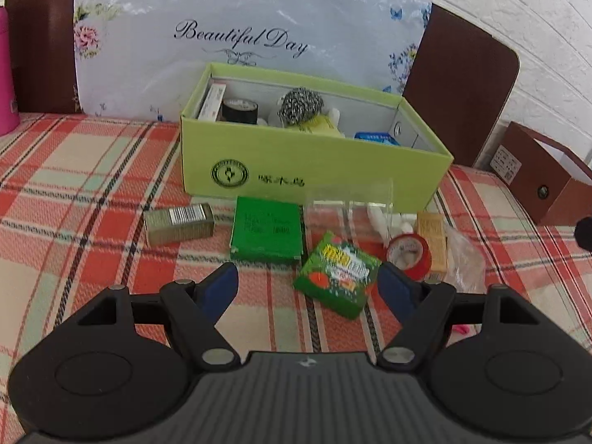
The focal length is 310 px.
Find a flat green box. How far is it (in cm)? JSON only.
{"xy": [267, 229], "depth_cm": 26.4}
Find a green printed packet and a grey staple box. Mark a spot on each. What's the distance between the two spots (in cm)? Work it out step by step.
Green printed packet: pixel (339, 274), depth ≈ 24.6 cm
Grey staple box: pixel (179, 224), depth ≈ 23.8 cm
Gap in the image plane ≈ 13.9 cm
Depth gap = 24.6 - 23.8 = 0.8 cm
Total distance = √(gap in the image plane² + depth gap²) = √(13.9² + 0.8²) = 13.9 cm
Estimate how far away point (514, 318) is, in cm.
7.1
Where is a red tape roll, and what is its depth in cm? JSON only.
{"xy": [409, 255], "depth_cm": 26.7}
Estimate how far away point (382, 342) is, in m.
0.225
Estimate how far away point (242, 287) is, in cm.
23.5
